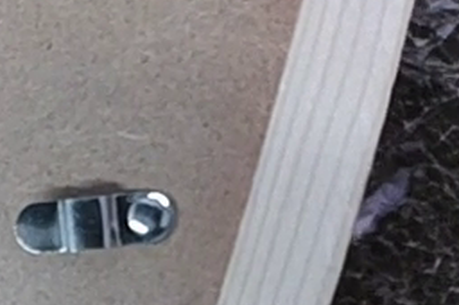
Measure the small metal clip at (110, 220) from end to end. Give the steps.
Physical size: about 2.6 cm
Edges: (15, 231), (177, 213)
Apparent size = sqrt((177 - 15)^2 + (231 - 213)^2) = 163 px
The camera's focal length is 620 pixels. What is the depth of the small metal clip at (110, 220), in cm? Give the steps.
Depth = focal length * physical size / apparent size = 620 * 2.6 / 163 = 9.9 cm
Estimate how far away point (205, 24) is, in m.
0.087
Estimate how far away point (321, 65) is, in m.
0.081
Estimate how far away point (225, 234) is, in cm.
8.9
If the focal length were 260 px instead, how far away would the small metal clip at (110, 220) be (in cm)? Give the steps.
Depth = focal length * physical size / apparent size = 260 * 2.6 / 163 = 4.1 cm
